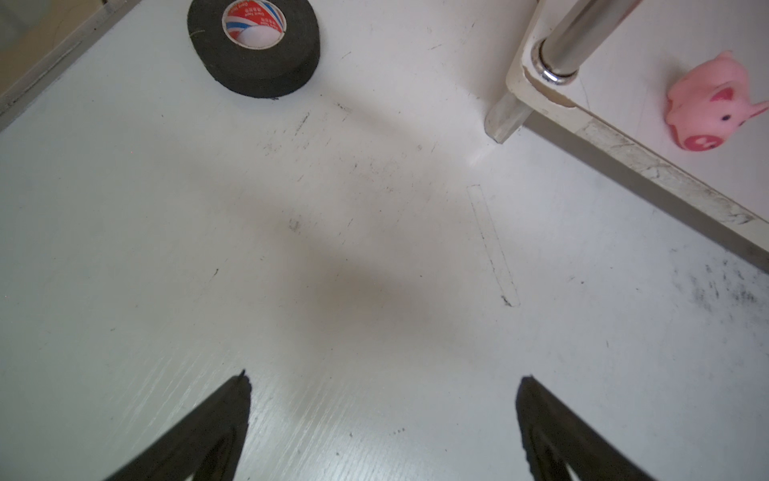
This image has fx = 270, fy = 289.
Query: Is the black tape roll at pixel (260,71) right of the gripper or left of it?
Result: left
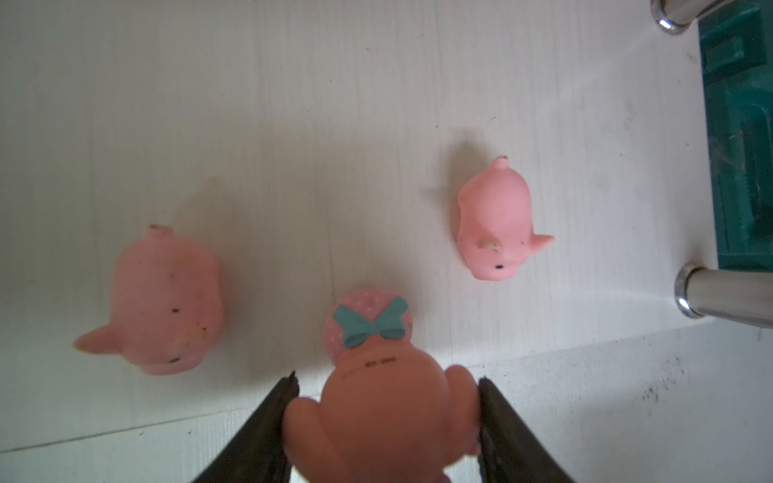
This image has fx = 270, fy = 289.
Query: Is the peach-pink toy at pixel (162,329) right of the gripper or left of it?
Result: left
